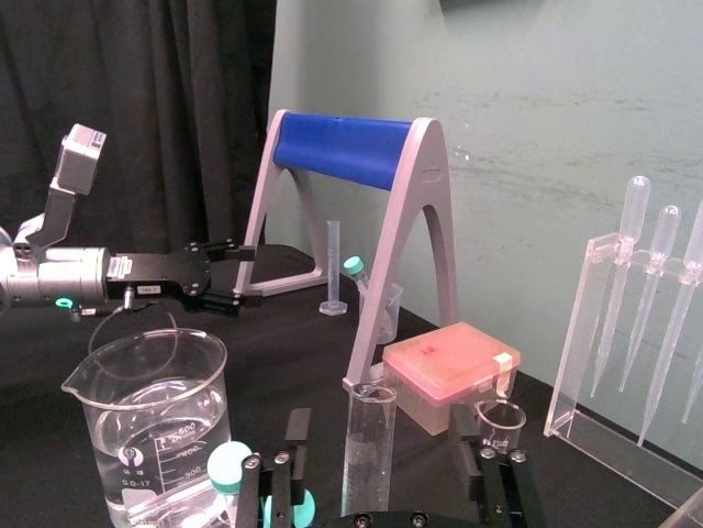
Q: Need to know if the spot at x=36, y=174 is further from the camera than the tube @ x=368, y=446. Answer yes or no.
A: yes
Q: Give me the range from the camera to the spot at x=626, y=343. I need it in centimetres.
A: Somewhere near 63.8 centimetres.
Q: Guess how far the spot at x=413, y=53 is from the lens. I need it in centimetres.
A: 89.3 centimetres or so.
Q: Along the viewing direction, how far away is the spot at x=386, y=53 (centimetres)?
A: About 96.1 centimetres from the camera.
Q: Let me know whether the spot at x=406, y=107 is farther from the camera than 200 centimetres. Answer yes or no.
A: no
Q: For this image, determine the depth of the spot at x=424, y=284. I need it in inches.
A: Its depth is about 39.1 inches.
